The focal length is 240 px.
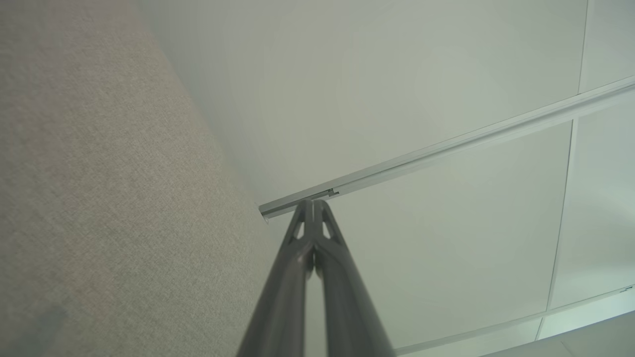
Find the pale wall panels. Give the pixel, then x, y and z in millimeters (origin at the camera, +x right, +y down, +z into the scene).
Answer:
[397, 74], at (203, -290, 617)

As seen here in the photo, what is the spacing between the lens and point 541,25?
579 mm

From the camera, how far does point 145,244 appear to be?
0.189 metres

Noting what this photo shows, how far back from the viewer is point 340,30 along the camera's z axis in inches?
22.24

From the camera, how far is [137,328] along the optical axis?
16.0cm

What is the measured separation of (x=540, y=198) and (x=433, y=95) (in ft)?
1.943

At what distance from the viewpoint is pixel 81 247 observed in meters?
0.144

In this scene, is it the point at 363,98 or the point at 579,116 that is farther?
the point at 579,116

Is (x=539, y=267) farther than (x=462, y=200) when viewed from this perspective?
Yes

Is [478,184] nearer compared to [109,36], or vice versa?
[109,36]

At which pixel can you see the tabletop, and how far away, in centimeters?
(99, 173), 17.1 centimeters

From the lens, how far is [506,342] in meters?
1.215

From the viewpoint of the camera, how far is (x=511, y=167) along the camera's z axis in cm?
77.0

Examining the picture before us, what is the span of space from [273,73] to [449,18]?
1.456 feet

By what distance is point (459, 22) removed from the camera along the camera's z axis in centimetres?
56.9

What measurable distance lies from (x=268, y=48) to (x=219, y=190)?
415 millimetres

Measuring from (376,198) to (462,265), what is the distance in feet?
1.670

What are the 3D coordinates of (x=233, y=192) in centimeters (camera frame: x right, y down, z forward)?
(-13.0, 0.8, 36.9)

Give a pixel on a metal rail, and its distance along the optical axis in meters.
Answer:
(446, 144), 0.721 meters

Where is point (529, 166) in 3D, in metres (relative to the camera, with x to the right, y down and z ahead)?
(0.691, -0.067, 0.773)
